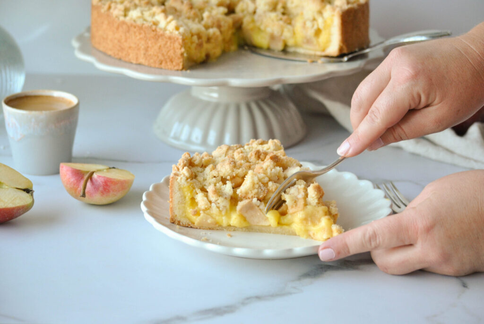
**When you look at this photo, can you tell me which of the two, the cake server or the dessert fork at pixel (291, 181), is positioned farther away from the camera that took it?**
The cake server is more distant.

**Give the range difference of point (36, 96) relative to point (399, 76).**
Close to 157 millimeters.

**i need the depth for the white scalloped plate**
Close to 602 millimeters.

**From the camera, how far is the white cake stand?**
839 millimeters, roughly.

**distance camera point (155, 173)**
768 millimeters from the camera.

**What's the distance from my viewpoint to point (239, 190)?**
Depth: 620 millimeters.

